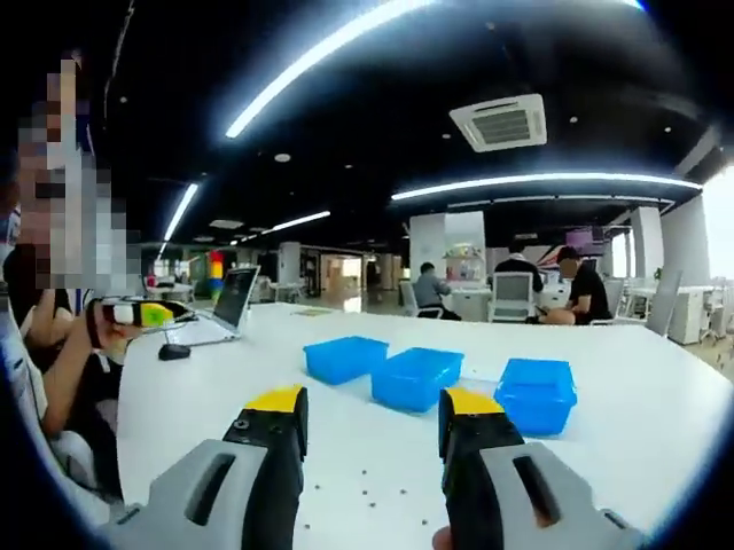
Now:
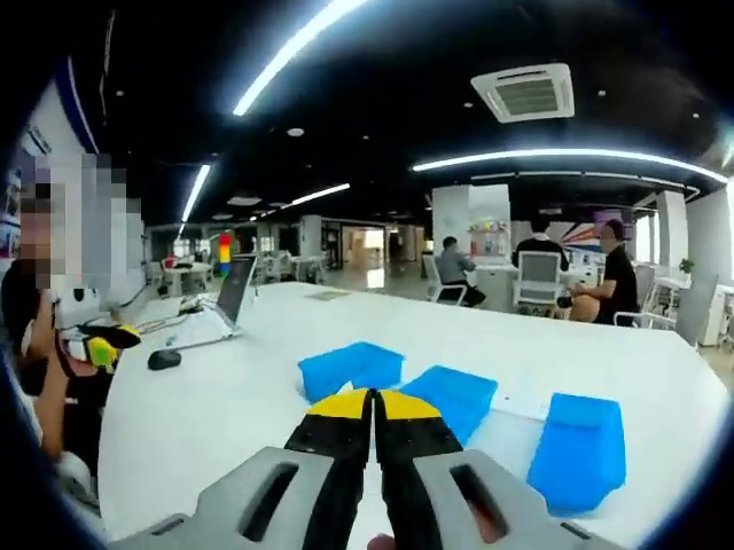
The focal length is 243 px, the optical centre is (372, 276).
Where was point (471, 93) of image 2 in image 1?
[450, 124]
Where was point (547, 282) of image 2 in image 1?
[520, 300]
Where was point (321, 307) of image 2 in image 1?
[309, 320]
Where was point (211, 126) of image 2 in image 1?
[205, 144]
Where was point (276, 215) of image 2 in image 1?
[257, 241]
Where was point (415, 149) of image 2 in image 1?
[396, 178]
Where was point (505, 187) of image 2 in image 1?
[480, 214]
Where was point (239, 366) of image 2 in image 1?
[244, 357]
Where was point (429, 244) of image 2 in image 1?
[406, 272]
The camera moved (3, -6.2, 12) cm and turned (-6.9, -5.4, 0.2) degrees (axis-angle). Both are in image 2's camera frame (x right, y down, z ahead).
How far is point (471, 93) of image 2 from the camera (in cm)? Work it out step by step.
Same point in image 1: (450, 124)
Lens distortion: too large to triangulate
Depth ≈ 180.7 cm
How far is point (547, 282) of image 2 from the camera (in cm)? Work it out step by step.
Same point in image 1: (520, 300)
Lens distortion: too large to triangulate
Depth ≈ 192.8 cm
